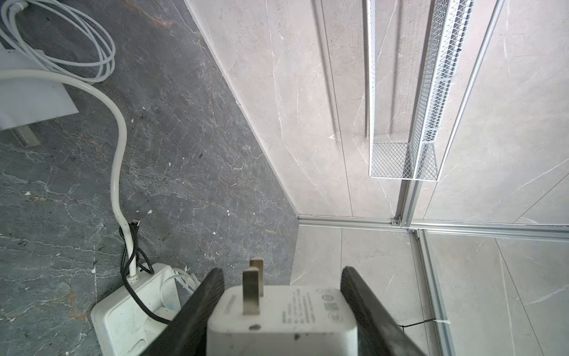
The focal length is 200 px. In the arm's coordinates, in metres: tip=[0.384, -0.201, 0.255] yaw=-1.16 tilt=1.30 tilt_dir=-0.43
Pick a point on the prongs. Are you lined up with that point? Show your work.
Prongs: at (251, 287)
Where the gripper would land if it went straight down: (284, 282)
Offset right in the image ≈ -0.029 m
Offset up in the image ≈ 0.005 m (as if seen from straight overhead; perspective puts the point's pixel below the landing spot)
Image right, in the arm's axes = (cos(yaw), sin(yaw)) = (cos(-1.16), sin(-1.16)) = (0.399, -0.917)
Image up, in the arm's axes = (-sin(yaw), cos(yaw)) = (0.917, 0.399)
Move = offset right × image right + offset up × image up = -0.029 × (0.399, -0.917) + 0.005 × (0.917, 0.399) = (-0.007, 0.029) m
New position = tip + move = (0.384, -0.201) + (-0.007, 0.029) = (0.377, -0.172) m
Length of the move = √((-0.007)² + 0.029²) = 0.030 m
Lined up (within 0.02 m)? 0.030 ≥ 0.02, so no
